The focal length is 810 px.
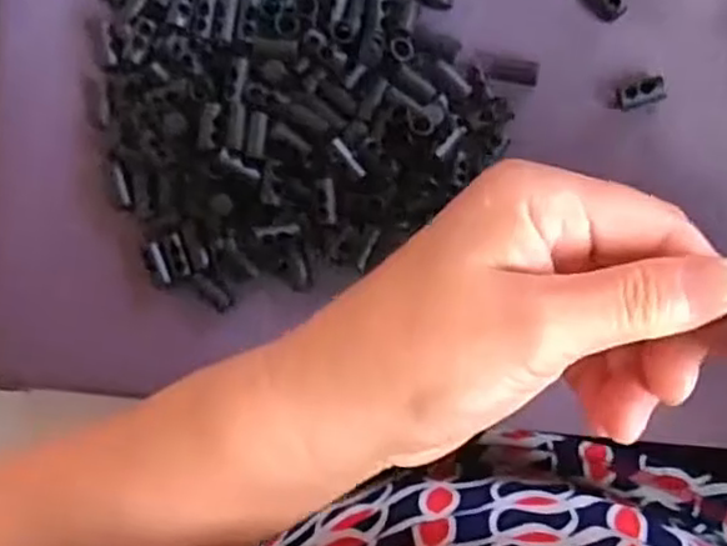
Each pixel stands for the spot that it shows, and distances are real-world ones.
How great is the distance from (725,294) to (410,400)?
8.5 cm

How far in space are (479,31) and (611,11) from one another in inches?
2.05

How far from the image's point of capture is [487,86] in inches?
12.85

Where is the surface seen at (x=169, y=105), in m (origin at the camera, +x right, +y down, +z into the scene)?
(-0.074, -0.064, 0.344)

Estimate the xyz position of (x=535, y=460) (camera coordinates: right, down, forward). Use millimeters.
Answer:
(86, 93, 384)

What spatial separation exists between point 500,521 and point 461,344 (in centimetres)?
13.5

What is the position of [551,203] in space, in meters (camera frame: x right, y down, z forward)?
(0.050, -0.018, 0.210)

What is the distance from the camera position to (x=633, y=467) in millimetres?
376

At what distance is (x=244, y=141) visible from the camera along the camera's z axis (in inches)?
13.26

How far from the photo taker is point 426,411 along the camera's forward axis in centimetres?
20.0

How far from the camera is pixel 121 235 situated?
0.356 meters

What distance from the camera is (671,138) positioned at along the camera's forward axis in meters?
0.310

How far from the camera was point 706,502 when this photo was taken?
0.366m

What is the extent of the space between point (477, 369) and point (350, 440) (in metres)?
0.040

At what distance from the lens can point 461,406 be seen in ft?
0.655

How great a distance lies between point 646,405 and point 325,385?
9.1cm

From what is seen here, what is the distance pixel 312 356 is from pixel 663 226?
0.100 metres

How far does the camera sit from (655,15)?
1.042 feet
